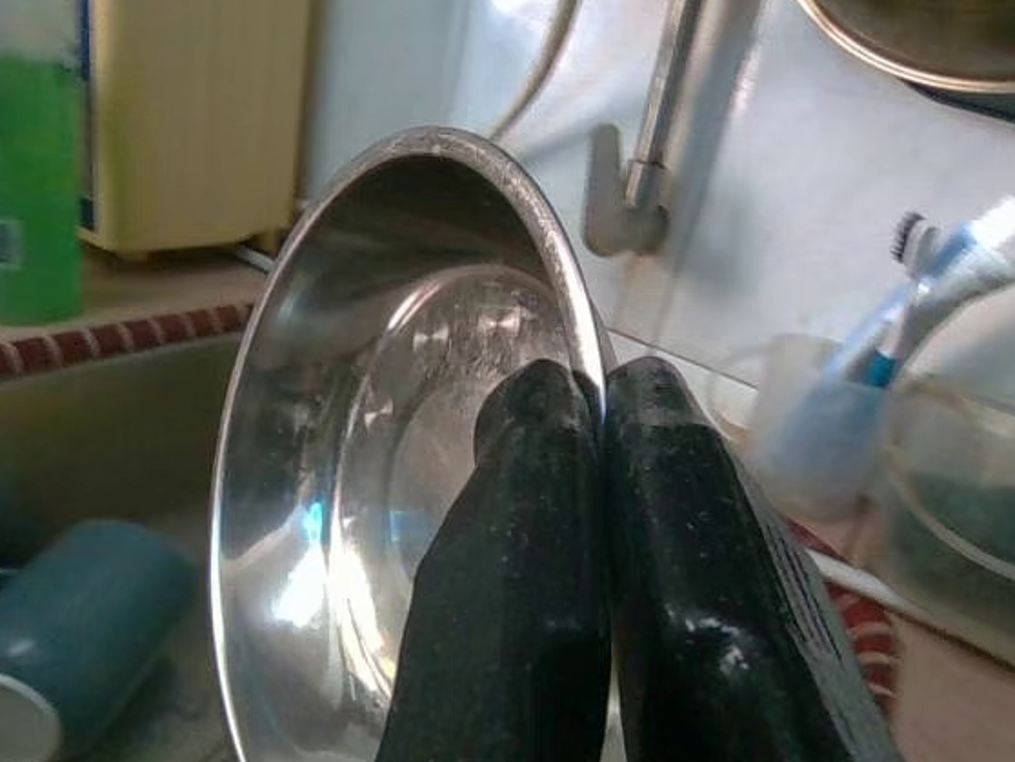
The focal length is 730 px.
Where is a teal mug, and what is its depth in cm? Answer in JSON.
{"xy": [53, 659], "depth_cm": 31.9}
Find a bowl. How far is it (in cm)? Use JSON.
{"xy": [364, 459], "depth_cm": 20.5}
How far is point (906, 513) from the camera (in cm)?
31.8
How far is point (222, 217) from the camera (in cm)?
51.9
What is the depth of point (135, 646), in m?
0.35
